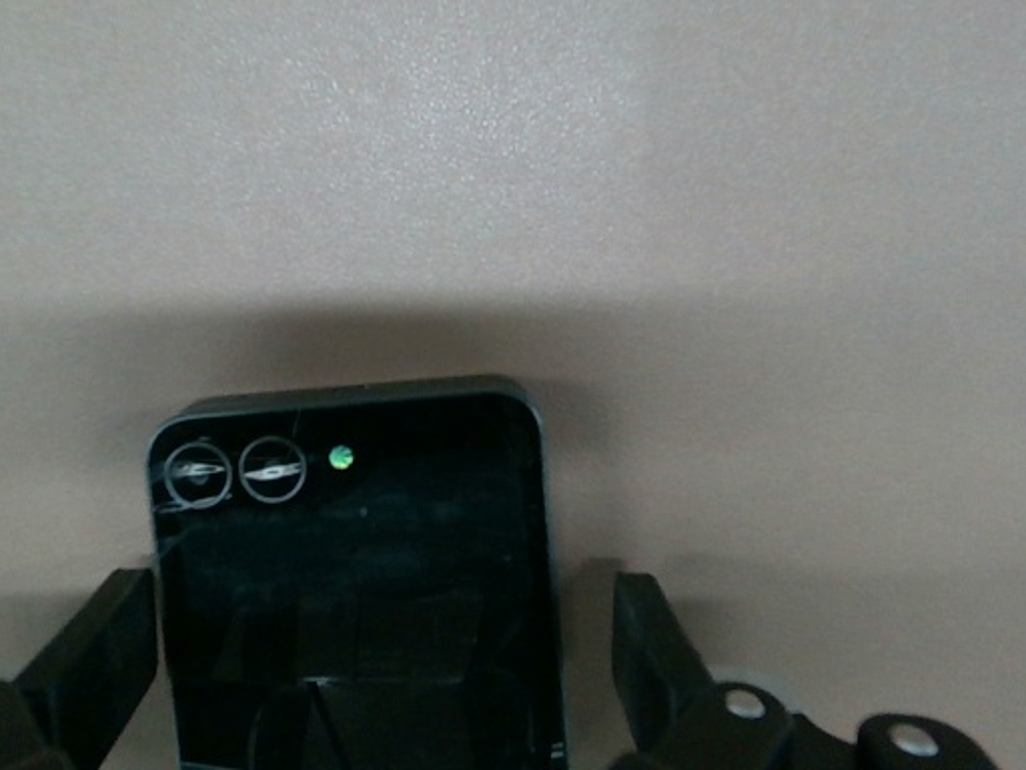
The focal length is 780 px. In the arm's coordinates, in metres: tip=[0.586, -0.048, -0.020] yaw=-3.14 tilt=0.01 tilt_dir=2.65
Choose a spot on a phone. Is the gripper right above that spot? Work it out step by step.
Phone: at (359, 614)
Spot straight below the gripper: (386, 591)
Offset right in the image: about -0.003 m
Offset up in the image: about 0.009 m (measured parallel to the ground, though from here the point appears below the landing spot)
Image right, in the arm's axes = (cos(yaw), sin(yaw)) = (cos(-3.14), sin(-3.14)) = (-1.000, -0.002)
Image up, in the arm's axes = (-sin(yaw), cos(yaw)) = (0.002, -1.000)
Move = offset right * image right + offset up * image up = -0.003 * (-1.000, -0.002) + 0.009 * (0.002, -1.000) = (0.003, -0.009) m
Goal = tip + move = (0.586, -0.048) + (0.003, -0.009) = (0.589, -0.057) m
Length of the move = sqrt(0.003^2 + (-0.009)^2) = 0.009 m
Lined up (within 0.02 m)? 0.009 < 0.02, so yes
